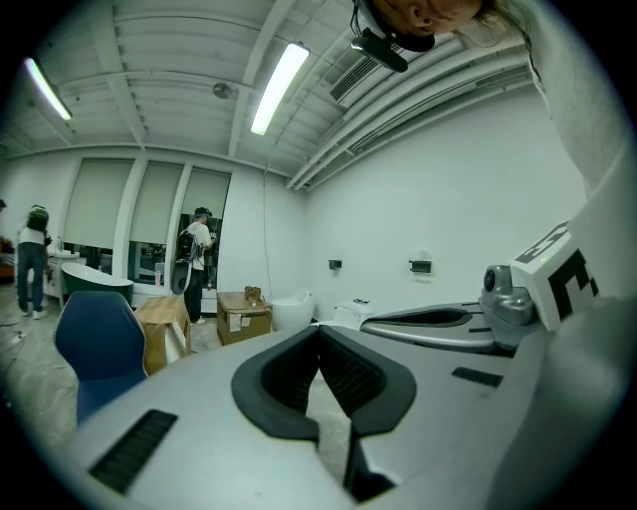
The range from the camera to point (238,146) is 2.175 metres.
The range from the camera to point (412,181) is 1.332 metres.
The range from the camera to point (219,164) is 2.299 metres.
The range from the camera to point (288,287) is 2.911 metres.
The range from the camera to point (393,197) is 1.516 metres.
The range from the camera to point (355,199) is 1.995 metres.
